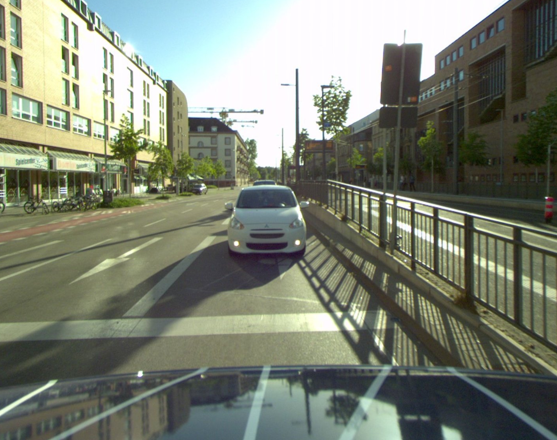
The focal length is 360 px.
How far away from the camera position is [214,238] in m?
11.0

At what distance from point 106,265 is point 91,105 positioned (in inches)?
1281

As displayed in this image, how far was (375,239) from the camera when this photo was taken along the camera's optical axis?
6910 millimetres

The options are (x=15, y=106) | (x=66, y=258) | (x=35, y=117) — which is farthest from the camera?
(x=35, y=117)

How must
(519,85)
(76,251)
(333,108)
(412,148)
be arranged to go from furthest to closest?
(412,148), (519,85), (333,108), (76,251)

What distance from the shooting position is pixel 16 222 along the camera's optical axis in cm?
1752

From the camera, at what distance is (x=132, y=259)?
823 centimetres

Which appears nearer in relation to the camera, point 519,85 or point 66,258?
point 66,258

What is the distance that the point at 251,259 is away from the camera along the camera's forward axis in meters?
7.08

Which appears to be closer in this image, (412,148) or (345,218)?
(345,218)

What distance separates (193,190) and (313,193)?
128 feet

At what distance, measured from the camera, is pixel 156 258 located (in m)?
8.20

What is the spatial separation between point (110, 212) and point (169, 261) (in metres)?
16.4

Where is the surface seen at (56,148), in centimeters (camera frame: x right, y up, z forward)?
(-1931, 618, 2990)

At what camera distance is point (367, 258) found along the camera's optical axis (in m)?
6.87

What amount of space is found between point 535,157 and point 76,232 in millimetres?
36551

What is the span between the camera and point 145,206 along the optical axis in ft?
91.2

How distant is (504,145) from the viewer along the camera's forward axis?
134ft

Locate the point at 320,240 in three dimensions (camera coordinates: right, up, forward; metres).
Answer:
(1.09, -0.53, 9.75)

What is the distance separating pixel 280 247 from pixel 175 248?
12.5ft

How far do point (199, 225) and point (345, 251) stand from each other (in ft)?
24.7

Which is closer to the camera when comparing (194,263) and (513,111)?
(194,263)

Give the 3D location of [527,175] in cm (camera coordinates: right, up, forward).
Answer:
(2569, 472, 3760)
